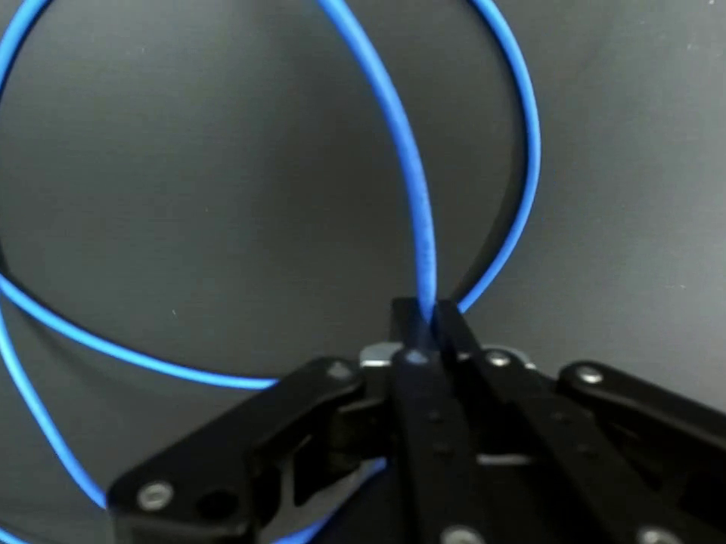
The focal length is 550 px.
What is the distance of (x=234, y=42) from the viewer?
0.237 m

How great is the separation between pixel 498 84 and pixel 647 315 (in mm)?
190

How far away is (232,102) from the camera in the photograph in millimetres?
251

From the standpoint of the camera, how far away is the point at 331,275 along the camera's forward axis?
0.309m

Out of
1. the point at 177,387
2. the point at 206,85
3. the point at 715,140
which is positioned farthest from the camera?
the point at 177,387

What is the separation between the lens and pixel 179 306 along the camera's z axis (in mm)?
305

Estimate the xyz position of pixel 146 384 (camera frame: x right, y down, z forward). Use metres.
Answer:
(-0.132, 0.069, 0.331)

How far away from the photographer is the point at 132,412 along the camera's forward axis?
34.1 cm

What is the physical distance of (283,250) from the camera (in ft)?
0.971

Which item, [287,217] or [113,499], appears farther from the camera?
[287,217]

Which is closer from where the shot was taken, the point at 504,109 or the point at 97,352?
the point at 504,109

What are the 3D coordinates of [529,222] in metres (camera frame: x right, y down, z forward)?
(0.090, -0.027, 0.309)

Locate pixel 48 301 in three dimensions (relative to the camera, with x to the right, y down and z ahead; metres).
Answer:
(-0.171, 0.016, 0.291)

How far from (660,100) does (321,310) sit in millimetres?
204

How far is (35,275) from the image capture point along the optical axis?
11.09 inches

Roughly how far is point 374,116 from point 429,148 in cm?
3.3

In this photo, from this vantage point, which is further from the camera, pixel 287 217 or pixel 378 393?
pixel 287 217

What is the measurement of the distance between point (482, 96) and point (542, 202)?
0.071m

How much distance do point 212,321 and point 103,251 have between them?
7.1cm

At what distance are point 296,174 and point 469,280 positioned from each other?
0.120 m

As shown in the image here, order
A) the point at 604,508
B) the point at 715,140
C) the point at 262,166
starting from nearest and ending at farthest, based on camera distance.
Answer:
the point at 604,508
the point at 262,166
the point at 715,140

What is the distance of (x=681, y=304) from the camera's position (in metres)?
0.360

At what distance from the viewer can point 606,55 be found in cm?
26.6
